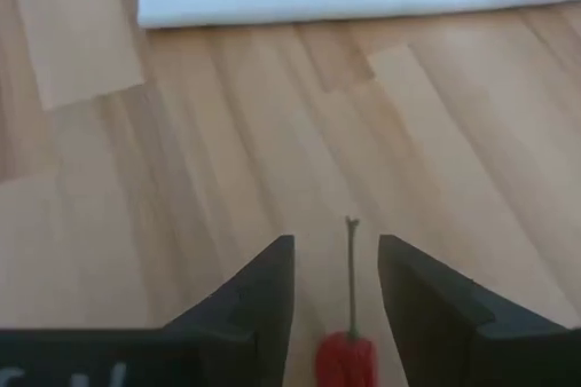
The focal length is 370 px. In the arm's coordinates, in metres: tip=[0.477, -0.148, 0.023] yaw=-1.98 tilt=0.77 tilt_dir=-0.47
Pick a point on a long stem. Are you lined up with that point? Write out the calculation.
Long stem: at (352, 278)
Where the gripper would land if lowered straight down: (330, 264)
Offset right in the picture ≈ 0.009 m
Offset up in the picture ≈ -0.005 m
Picture right, in the arm's axes = (cos(yaw), sin(yaw)) = (cos(-1.98), sin(-1.98)) = (-0.398, -0.917)
Picture up, in the arm's axes = (-sin(yaw), cos(yaw)) = (0.917, -0.398)
Move = offset right · picture right + offset up · picture up = 0.009 · (-0.398, -0.917) + (-0.005) · (0.917, -0.398) = (-0.008, -0.006) m
Target = tip + move = (0.477, -0.148) + (-0.008, -0.006) = (0.469, -0.154) m
Distance to move = √((-0.008)² + (-0.006)²) = 0.010 m
Lined up (within 0.02 m)? 0.010 < 0.02, so yes
